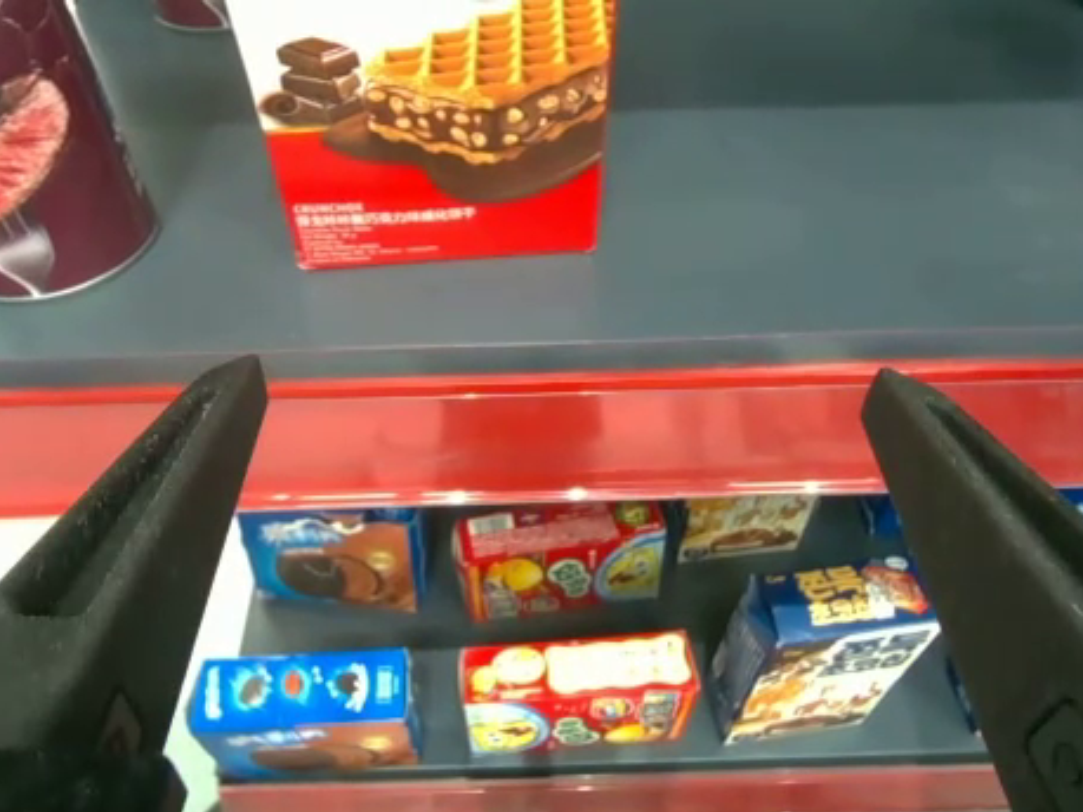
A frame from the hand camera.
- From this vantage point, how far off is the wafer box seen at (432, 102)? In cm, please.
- Approx. 21.1 cm.
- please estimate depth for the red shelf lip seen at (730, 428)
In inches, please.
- Approx. 9.0 in.
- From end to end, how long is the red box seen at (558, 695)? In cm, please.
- Approx. 14.6 cm.
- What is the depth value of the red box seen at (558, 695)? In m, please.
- Approx. 0.476 m.
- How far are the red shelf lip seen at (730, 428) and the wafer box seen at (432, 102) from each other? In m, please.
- Approx. 0.125 m.
